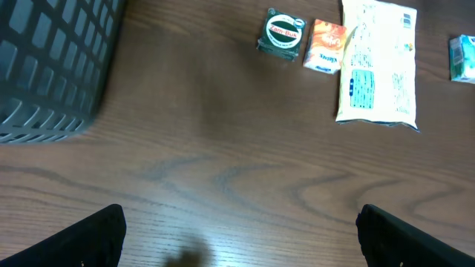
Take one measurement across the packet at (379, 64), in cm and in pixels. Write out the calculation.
True size ~ 11.7 cm
Opposite edges: (342, 62), (415, 66)
Apparent size = sqrt((415 - 342)**2 + (66 - 62)**2) = 73 px
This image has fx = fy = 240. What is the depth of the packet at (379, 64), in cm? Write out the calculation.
Distance = focal length * true size / apparent size = 240 * 11.7 / 73 = 38.5 cm
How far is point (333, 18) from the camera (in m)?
0.403
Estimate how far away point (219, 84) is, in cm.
36.6
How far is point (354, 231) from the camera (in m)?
0.360
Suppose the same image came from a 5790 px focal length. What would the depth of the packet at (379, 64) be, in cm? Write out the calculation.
Distance = focal length * true size / apparent size = 5790 * 11.7 / 73 = 928.0 cm
